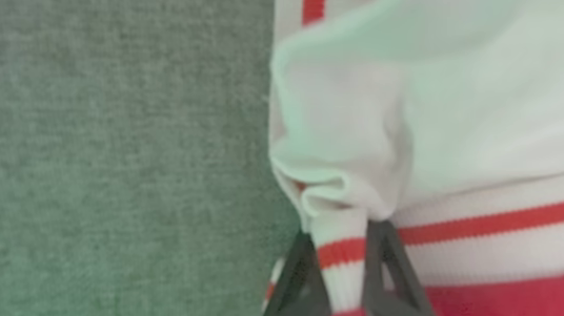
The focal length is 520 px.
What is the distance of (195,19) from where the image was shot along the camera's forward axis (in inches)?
3.32

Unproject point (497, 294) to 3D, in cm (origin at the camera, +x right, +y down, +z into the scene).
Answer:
(4.0, 2.6, 9.2)

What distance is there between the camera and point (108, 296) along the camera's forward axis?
0.095 meters

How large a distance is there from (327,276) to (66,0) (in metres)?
0.058

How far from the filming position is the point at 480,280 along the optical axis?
0.092 meters

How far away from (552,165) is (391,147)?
1.19 inches

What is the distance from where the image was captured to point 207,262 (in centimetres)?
9.5

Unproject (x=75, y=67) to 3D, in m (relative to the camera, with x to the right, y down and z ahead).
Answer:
(-0.032, -0.014, 0.085)

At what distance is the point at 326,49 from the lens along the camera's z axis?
0.254ft

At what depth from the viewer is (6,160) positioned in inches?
3.43

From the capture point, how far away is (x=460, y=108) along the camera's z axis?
0.083 meters

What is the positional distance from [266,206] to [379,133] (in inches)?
0.97

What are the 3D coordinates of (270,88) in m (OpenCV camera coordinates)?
(-0.002, -0.012, 0.088)

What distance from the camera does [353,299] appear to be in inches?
3.01

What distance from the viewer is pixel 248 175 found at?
9.1 centimetres

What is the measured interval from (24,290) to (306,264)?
0.048 metres
